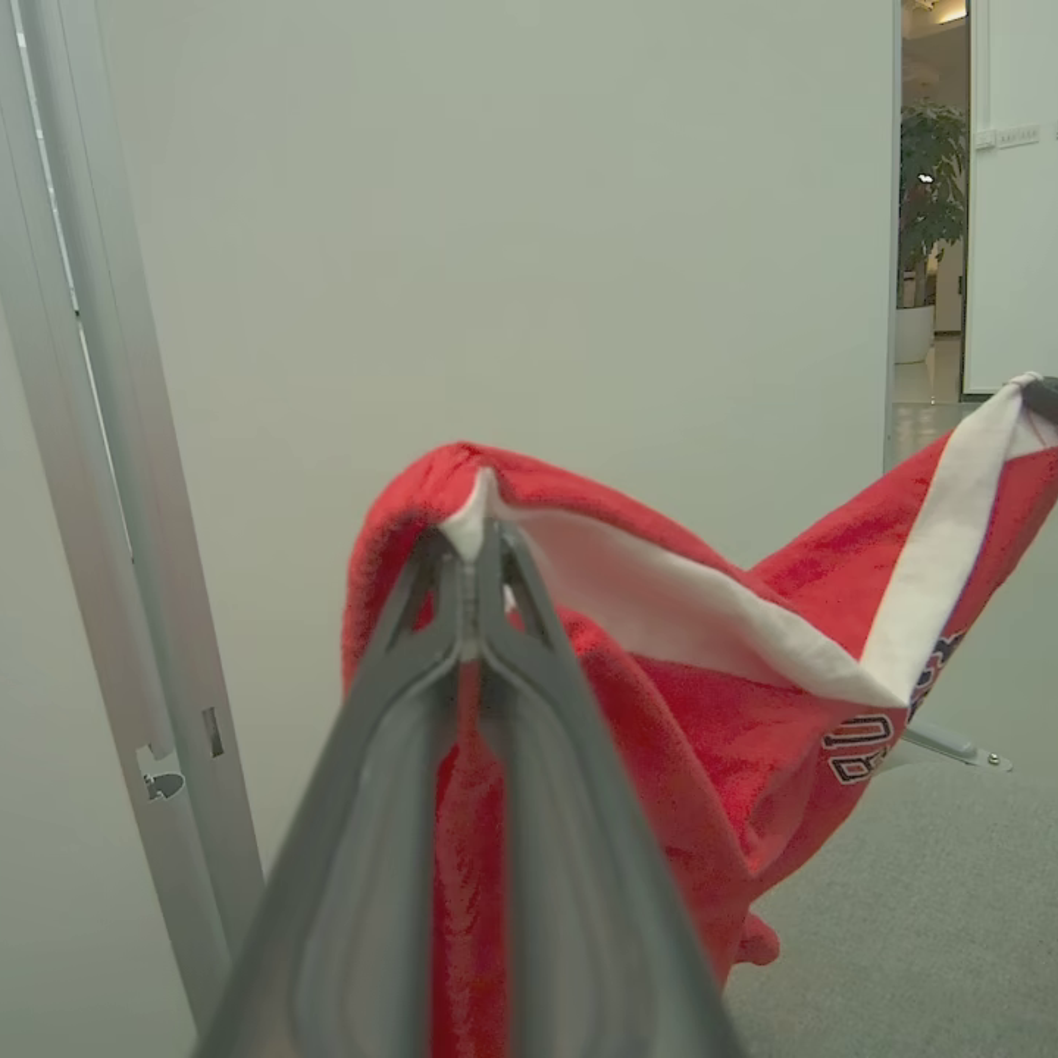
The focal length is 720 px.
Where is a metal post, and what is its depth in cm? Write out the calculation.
Pixel: (91, 440)
Edge pixels: (55, 517), (187, 491)
Apparent size = sqrt((187 - 55)^2 + (517 - 491)^2) = 135 px
Physical size: about 7.5 cm
Distance = focal length * physical size / apparent size = 720 * 7.5 / 135 = 40.0 cm
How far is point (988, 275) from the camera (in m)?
3.31
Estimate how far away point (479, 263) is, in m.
0.56
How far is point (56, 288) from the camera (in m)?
0.38
